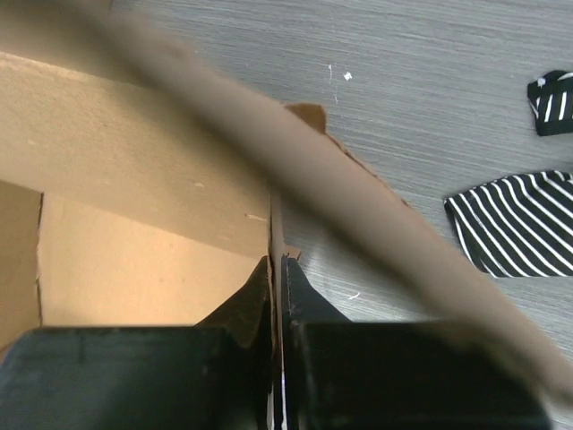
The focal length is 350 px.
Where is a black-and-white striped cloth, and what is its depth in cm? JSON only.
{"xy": [512, 221], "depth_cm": 29.9}
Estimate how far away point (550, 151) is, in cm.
30.5
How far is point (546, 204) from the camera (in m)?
0.284
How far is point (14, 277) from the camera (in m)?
0.344
